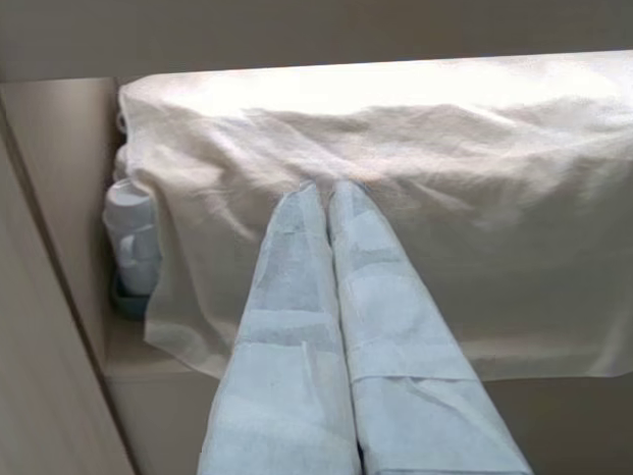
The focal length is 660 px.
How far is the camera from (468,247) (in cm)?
77.2

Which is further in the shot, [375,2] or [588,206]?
[588,206]

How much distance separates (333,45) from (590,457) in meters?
0.761

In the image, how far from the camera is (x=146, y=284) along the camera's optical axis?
0.777 meters

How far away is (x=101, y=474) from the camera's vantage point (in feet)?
2.929

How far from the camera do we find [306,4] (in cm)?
47.4

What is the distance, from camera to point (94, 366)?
2.423 ft

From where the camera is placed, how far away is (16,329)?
0.675m

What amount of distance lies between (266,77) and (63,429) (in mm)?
505

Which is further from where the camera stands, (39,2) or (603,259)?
(603,259)

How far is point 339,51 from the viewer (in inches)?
19.86

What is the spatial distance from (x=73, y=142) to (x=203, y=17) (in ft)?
0.912

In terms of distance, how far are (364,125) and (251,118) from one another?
0.132 metres

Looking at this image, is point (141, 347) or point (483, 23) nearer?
point (483, 23)

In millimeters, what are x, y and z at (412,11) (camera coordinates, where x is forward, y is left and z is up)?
(486, -68, 163)

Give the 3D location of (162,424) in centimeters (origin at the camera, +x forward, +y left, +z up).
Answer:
(84.3, 19.9, -24.1)

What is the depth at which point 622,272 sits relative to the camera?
78.0 centimetres

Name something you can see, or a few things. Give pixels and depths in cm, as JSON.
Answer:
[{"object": "cloth-covered shelf", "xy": [441, 202], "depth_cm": 75.7}]
